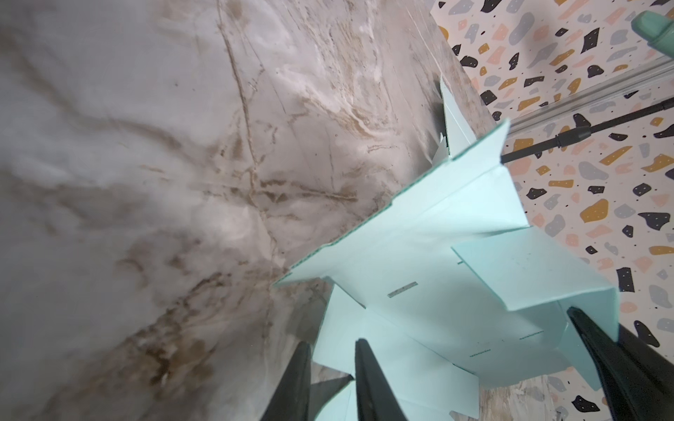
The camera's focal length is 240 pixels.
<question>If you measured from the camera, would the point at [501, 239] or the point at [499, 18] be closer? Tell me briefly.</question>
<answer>It's the point at [501, 239].</answer>
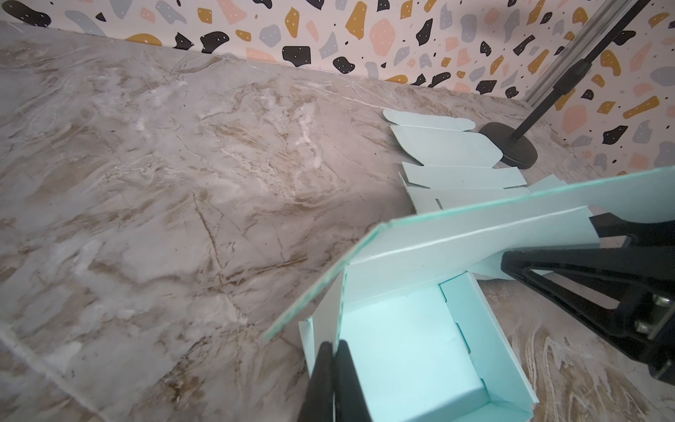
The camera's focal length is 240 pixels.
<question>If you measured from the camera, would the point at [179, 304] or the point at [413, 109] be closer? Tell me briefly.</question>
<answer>It's the point at [179, 304].</answer>
